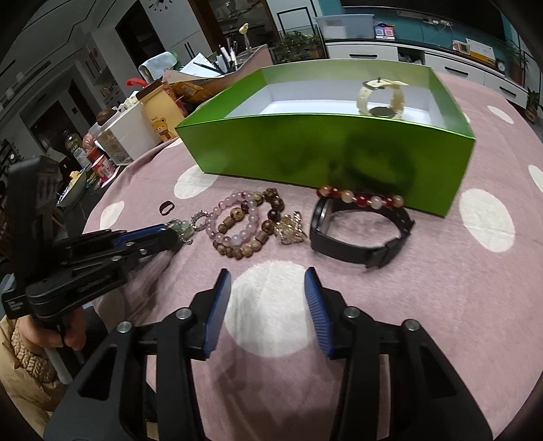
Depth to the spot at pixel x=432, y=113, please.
17.7 centimeters
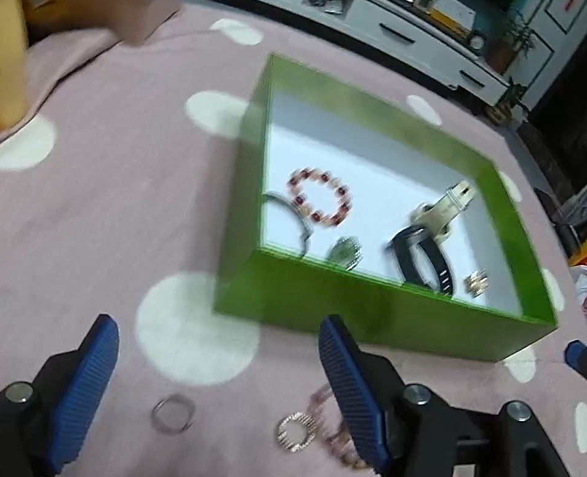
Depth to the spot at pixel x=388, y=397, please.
8.2 centimeters
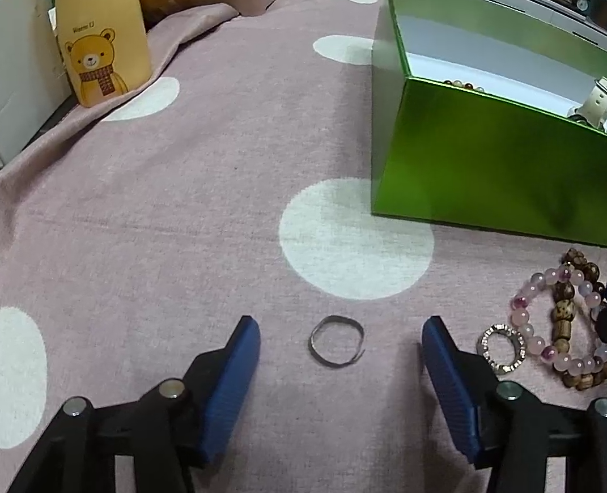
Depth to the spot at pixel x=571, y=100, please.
26.0 centimeters
